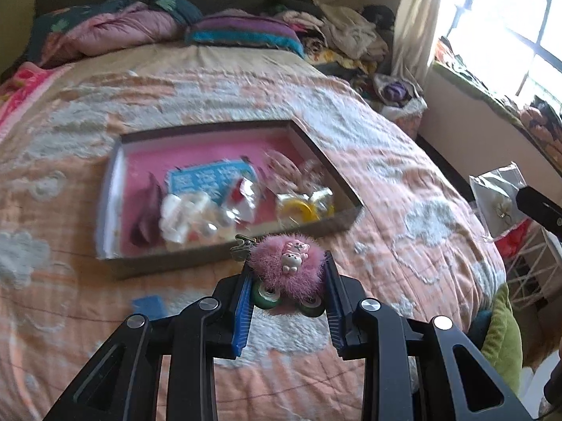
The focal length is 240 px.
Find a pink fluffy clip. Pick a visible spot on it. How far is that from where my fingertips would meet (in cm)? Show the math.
Where the fingertips would meet: pixel (287, 264), depth ≈ 13.1 cm
Pink fluffy clip: pixel (289, 263), depth ≈ 9.8 cm
Forward = object depth - fingertip depth = 9.8 - 13.1 = -3.3 cm
Right of the fingertips ≈ 0.1 cm
Down from the fingertips ≈ -0.9 cm
Straight-line distance = √(forward² + right² + down²) = √((-3.3)² + 0.1² + (-0.9)²) = 3.4 cm
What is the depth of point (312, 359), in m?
0.194
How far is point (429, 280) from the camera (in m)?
0.283
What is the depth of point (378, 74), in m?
1.506
